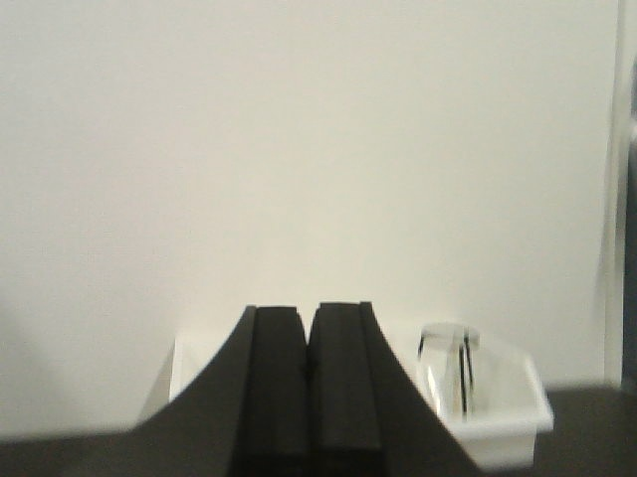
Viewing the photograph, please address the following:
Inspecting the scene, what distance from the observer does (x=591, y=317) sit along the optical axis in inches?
36.01

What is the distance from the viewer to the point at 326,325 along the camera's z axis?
103 millimetres

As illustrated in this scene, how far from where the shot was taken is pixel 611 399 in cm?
78.3

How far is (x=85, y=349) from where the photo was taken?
27.85 inches

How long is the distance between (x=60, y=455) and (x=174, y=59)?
55.0 centimetres

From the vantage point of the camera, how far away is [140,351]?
725 mm

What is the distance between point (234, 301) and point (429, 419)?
698 mm

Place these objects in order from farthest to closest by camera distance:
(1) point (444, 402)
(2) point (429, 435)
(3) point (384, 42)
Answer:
(3) point (384, 42)
(1) point (444, 402)
(2) point (429, 435)

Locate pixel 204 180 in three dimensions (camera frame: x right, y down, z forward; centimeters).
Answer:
(-15.2, -5.6, 73.7)

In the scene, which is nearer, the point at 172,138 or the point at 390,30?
the point at 172,138

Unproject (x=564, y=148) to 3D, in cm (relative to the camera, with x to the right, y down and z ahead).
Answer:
(46.3, -12.3, 88.3)

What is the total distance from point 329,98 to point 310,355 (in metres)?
0.712

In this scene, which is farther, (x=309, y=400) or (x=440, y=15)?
(x=440, y=15)

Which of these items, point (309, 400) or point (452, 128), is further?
point (452, 128)

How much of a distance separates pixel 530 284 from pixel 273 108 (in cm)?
54.9

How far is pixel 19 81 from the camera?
672 millimetres

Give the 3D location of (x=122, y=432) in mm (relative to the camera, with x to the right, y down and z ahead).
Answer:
(-253, 298, 683)

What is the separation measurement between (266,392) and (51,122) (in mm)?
710

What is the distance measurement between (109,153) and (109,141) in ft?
0.056

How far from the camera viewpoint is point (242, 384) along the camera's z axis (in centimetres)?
8.4

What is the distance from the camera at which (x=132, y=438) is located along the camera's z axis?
0.069m

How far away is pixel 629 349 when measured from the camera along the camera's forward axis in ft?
2.954

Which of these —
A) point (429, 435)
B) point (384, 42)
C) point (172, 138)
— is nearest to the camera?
point (429, 435)
